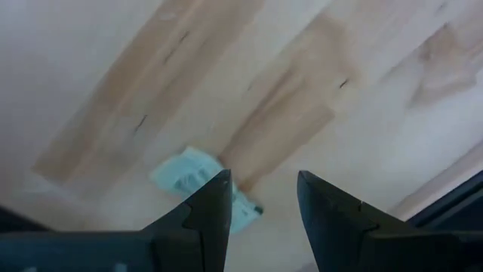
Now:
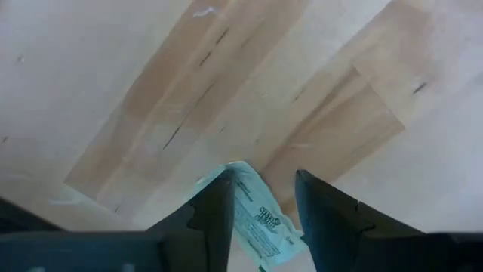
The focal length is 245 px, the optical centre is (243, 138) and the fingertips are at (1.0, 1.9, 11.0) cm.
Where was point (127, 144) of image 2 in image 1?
[96, 133]
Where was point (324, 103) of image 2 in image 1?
[272, 94]
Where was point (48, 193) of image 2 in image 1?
[15, 182]
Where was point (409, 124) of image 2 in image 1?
[339, 113]
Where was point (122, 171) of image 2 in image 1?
[91, 157]
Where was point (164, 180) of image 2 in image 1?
[131, 165]
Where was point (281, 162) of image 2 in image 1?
[236, 147]
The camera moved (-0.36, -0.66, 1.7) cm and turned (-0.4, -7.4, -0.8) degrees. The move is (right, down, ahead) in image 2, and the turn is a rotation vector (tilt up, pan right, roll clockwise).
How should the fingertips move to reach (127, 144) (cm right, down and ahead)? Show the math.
In image 1: (96, 133)
Lens distortion: small
With the camera's turn undone = (96, 133) rotated by (0.4, 7.4, 0.8) degrees = (136, 130)
Disparity in y = 130 - 144 = -14 px
Pixels from centre = 130 - 138 = -8 px
Depth = (focal length * move down - pixels from centre * move ahead) / disparity = (245 * (-0.66) - (-8) * 1.7) / (-14) = (-161.7 - (-13.6)) / (-14) = -148.1 / (-14) = 10.6 cm
Right of the camera = (x - centre x) * depth / focal length = (127 - 243) * 10.6 / 245 = -5.0 cm
Down from the camera = (y - centre y) * depth / focal length = (144 - 138) * 10.6 / 245 = 0.3 cm
Offset = (right, down, depth) - fingertips = (-5.0, 0.3, 10.6) - (1.0, 1.9, 11.0) = (-6.0, -1.6, -0.4) cm
Between the fingers? no
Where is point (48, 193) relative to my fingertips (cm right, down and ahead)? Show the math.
In image 1: (15, 182)
Lens distortion: small
With the camera's turn undone = (15, 182) rotated by (0.4, 7.4, 0.8) degrees = (68, 173)
Disparity in x = 68 - 48 = 20 px
Pixels from centre = 68 - 243 = -175 px
Depth = (focal length * move right - pixels from centre * move ahead) / disparity = (245 * (-0.36) - (-175) * 1.7) / 20 = (-88.2 - (-297.5)) / 20 = 209.3 / 20 = 10.5 cm
Right of the camera = (x - centre x) * depth / focal length = (48 - 243) * 10.5 / 245 = -8.4 cm
Down from the camera = (y - centre y) * depth / focal length = (193 - 138) * 10.5 / 245 = 2.4 cm
Offset = (right, down, depth) - fingertips = (-8.4, 2.4, 10.5) - (1.0, 1.9, 11.0) = (-9.4, 0.5, -0.5) cm
Between the fingers? no
